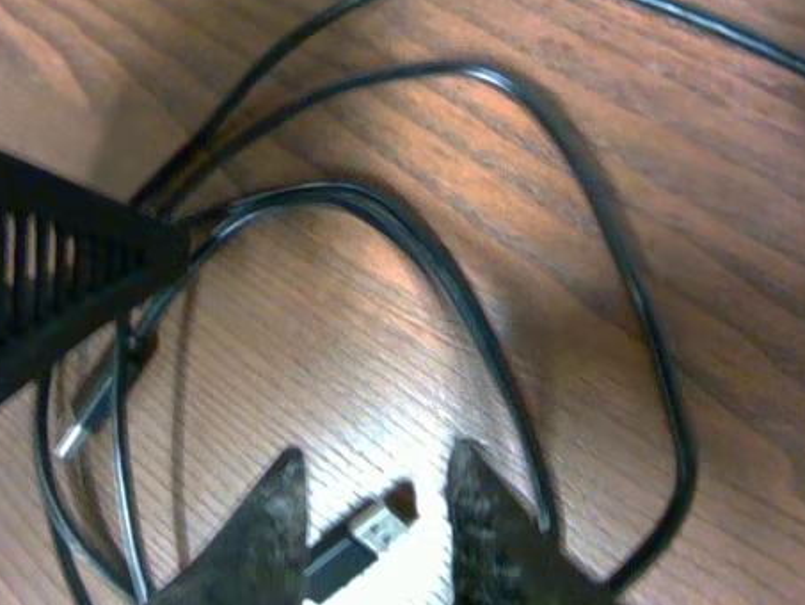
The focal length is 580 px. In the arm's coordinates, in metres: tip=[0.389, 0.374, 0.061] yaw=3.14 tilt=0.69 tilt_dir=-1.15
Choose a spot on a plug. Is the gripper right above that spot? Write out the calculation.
Plug: pixel (370, 527)
Going straight down, the gripper lands at: (440, 469)
Gap right in the image: about -0.019 m
Gap up in the image: about -0.016 m
Image right, in the arm's axes = (cos(yaw), sin(yaw)) = (cos(3.14), sin(3.14)) = (-1.000, 0.002)
Image up, in the arm's axes = (-sin(yaw), cos(yaw)) = (-0.002, -1.000)
Move = gap right * image right + gap up * image up = -0.019 * (-1.000, 0.002) + (-0.016) * (-0.002, -1.000) = (0.019, 0.016) m
Target = tip + move = (0.389, 0.374) + (0.019, 0.016) = (0.408, 0.390) m
Distance to move = sqrt(0.019^2 + 0.016^2) = 0.025 m
Lined up (within 0.02 m)? 0.025 >= 0.02, so no
